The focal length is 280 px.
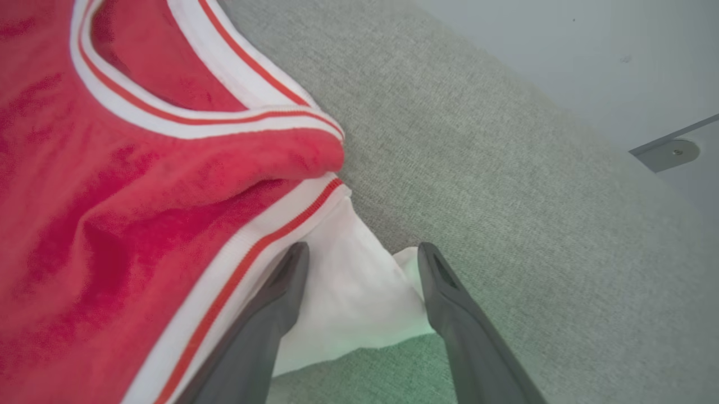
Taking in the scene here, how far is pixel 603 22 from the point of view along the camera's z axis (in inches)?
8.76

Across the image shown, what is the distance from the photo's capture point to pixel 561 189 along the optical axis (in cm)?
17.3

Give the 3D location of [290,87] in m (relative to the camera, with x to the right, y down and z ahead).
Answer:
(-0.035, -0.059, 0.143)

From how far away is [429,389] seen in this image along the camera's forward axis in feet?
0.423

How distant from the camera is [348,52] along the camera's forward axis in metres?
0.167

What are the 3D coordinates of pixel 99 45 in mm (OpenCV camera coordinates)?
(-133, -81, 135)

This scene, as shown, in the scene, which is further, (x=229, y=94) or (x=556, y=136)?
(x=556, y=136)

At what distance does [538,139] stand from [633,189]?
0.265 feet

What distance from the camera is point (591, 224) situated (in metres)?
0.171

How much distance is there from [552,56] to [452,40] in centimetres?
15.7

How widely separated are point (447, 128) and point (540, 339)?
0.127 m

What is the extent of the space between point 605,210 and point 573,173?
3.2 centimetres

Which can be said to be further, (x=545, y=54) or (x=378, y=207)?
(x=545, y=54)

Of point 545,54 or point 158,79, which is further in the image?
point 545,54

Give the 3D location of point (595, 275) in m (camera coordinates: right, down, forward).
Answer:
(0.144, 0.044, 0.163)

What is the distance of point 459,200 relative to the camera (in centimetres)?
15.5

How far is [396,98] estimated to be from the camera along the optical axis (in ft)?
0.540

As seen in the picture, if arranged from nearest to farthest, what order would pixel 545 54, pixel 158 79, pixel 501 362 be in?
pixel 501 362 → pixel 158 79 → pixel 545 54

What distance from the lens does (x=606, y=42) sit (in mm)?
236

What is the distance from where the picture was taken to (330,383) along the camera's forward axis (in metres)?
0.123

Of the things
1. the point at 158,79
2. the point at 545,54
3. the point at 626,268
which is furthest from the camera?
the point at 545,54

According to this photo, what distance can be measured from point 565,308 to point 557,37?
0.806 ft

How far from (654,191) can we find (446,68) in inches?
6.86
